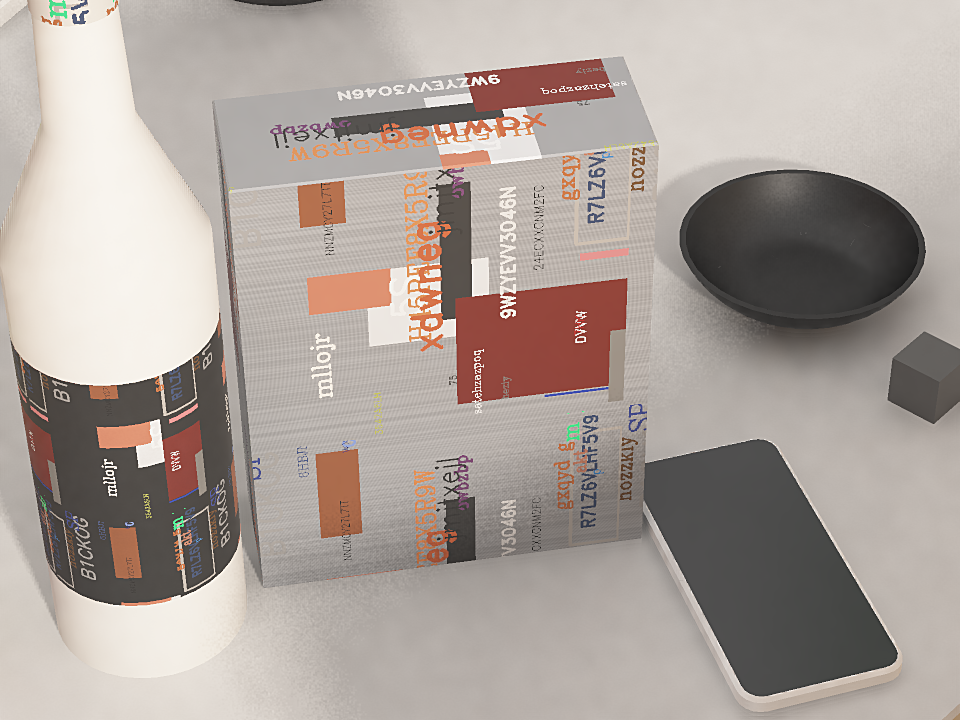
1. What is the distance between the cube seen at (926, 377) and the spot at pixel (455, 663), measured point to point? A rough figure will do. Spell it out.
ten inches
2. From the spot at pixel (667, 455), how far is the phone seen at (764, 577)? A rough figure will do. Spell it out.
four inches
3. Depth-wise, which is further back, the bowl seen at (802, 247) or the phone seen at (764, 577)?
the bowl
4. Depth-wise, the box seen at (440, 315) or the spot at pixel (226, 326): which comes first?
the box seen at (440, 315)
